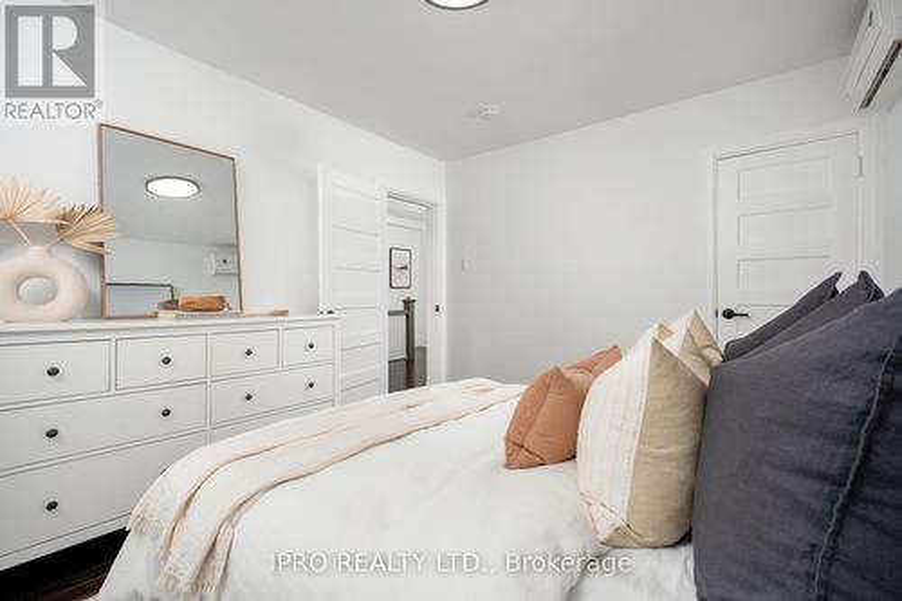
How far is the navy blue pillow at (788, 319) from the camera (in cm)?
117.9
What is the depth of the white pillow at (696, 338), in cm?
134.8
